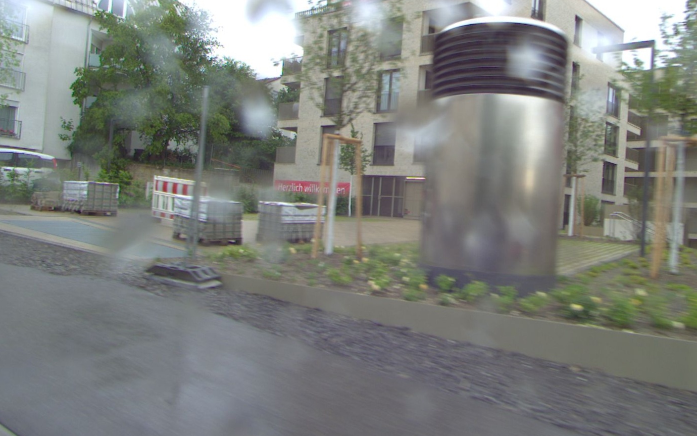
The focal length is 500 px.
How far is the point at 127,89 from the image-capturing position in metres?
37.6

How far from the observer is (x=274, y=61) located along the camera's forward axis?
787cm

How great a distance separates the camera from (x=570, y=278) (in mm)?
6921

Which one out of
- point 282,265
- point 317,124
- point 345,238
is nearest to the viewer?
point 282,265

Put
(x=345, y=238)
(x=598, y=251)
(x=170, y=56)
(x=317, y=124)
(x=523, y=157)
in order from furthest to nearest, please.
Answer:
(x=170, y=56) > (x=317, y=124) > (x=345, y=238) > (x=598, y=251) > (x=523, y=157)

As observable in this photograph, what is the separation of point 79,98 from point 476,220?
32799 mm

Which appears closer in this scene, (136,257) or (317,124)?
(136,257)

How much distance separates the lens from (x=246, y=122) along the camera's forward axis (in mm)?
43777

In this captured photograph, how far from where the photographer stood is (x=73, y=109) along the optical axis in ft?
114

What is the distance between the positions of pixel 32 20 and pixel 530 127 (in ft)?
116

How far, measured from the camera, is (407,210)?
88.0 ft

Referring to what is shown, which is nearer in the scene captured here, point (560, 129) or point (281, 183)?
point (560, 129)

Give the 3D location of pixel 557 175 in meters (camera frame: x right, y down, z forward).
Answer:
(2.48, -0.49, 5.66)

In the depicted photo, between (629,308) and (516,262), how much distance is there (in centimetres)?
127

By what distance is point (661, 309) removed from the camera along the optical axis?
4.72 m

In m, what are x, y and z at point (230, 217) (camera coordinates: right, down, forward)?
(-2.22, -0.02, 9.79)

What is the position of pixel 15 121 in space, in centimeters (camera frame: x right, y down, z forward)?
(-1959, -556, 3169)

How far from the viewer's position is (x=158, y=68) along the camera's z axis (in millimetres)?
38795

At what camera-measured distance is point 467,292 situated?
546 cm

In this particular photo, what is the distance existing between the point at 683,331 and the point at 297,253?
6051 mm

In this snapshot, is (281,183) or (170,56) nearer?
(281,183)

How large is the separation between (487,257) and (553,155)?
1.39 meters

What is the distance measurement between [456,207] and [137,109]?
30.5 m
